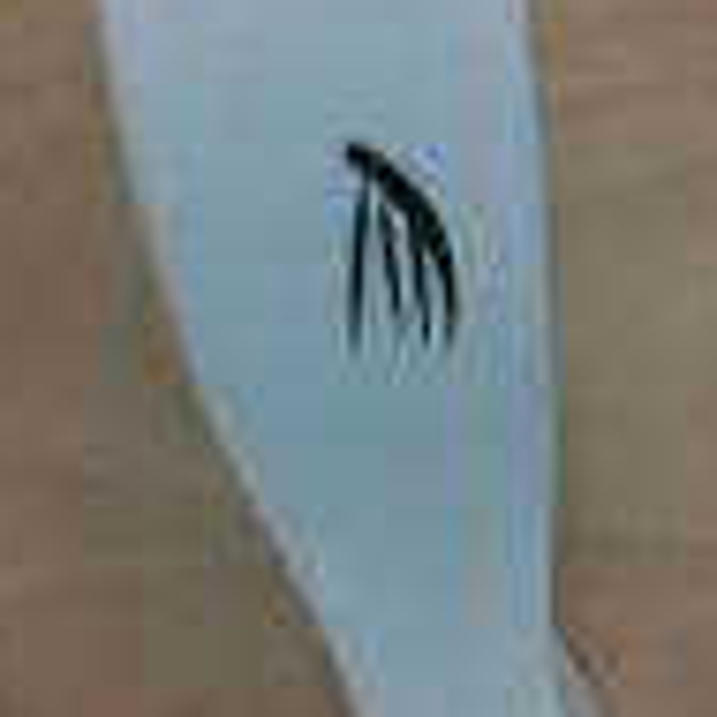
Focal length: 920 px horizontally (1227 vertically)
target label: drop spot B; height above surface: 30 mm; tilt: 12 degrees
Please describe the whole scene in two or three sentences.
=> A smooth, pale bluish-white object fills the middle of the view, wider at the top and narrower towards the bottom. It has a black mark made of a thick curved stroke with thin lines hanging down from it. Behind it is a light brown surface with a wood grain, and the picture is rather blurry.
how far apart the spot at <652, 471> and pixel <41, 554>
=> about 2.3 inches
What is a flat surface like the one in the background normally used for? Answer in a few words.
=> Putting things on
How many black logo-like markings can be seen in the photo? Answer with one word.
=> One
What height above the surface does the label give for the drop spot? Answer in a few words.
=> 30 mm
